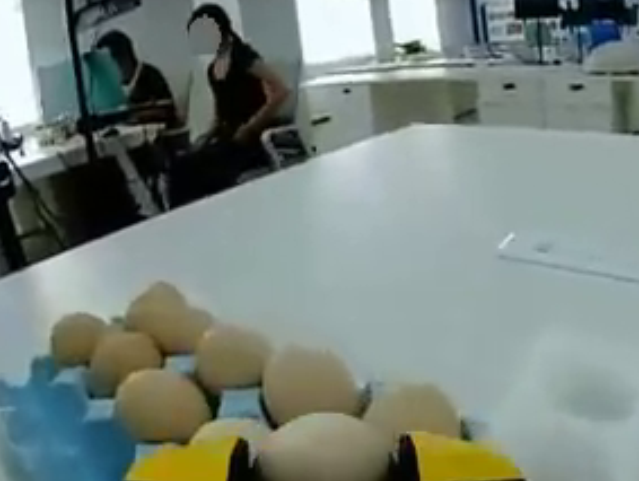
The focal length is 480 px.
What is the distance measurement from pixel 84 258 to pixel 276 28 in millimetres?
4310

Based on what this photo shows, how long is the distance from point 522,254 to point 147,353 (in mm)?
314

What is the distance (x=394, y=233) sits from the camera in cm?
47.6

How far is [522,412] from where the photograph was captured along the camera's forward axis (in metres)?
0.178

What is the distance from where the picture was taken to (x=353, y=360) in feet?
0.953

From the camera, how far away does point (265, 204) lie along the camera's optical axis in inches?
25.07

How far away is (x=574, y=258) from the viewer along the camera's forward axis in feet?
1.202

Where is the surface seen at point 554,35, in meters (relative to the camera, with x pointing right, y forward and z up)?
(2.871, 4.912, 2.476)

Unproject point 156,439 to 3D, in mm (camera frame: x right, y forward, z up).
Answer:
(-69, 182, -85)

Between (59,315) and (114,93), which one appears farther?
(114,93)

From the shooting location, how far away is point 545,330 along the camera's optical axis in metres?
0.281

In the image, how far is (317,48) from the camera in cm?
555.3

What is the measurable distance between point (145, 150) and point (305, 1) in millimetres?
4055

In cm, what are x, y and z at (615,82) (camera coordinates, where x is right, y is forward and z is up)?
(157.0, 207.1, 81.8)

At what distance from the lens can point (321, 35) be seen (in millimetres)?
5581

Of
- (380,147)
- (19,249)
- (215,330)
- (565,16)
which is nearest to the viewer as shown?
(215,330)

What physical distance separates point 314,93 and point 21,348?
10.952ft

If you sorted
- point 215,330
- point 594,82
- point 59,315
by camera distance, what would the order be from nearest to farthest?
1. point 215,330
2. point 59,315
3. point 594,82

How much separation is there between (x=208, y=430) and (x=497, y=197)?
1.548ft

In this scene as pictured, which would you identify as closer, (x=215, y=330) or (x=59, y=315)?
(x=215, y=330)

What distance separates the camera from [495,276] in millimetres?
363

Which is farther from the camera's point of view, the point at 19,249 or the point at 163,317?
the point at 19,249

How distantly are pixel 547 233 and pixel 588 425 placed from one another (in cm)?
29.6
